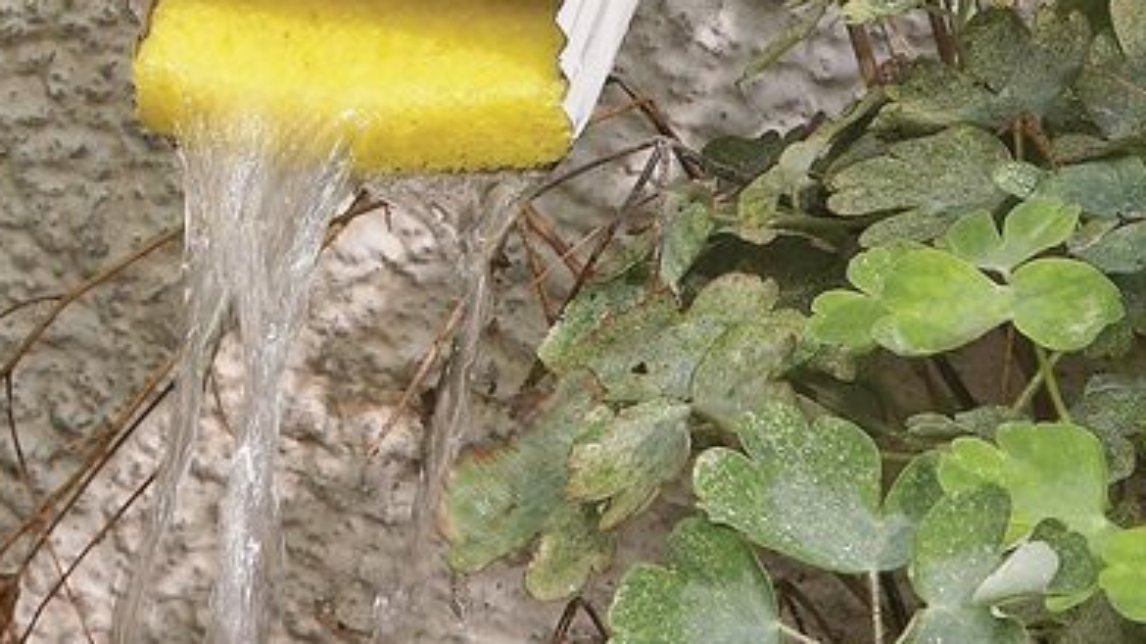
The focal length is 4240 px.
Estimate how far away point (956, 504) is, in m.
0.675
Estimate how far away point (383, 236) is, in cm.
89.0
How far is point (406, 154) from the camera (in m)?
0.708
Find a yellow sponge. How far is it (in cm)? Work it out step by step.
Position in the image: (359, 48)
Opposite edges: (151, 22), (559, 72)
Span in the image = sqrt((559 - 151)^2 + (72 - 22)^2) = 411 px
Actual span ≈ 6.9 cm
Depth = focal length * actual span / span in the image = 4240 * 6.9 / 411 = 71.2 cm
